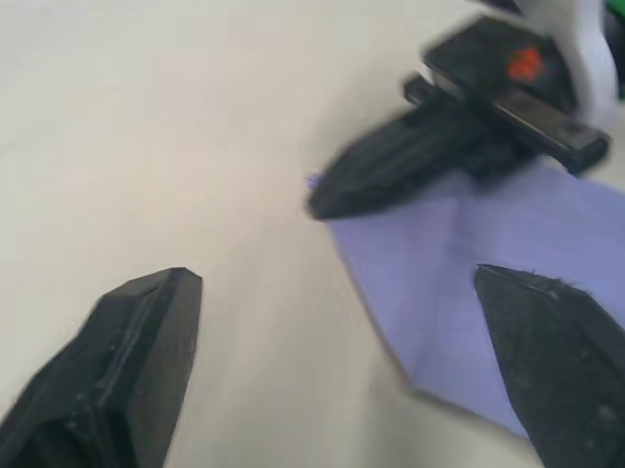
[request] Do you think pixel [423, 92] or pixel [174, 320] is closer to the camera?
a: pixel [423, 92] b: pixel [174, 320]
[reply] b
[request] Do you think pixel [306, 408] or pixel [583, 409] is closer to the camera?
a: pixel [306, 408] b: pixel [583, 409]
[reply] b
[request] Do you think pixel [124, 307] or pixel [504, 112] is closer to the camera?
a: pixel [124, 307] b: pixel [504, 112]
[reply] a
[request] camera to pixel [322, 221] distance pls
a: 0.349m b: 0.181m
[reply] b
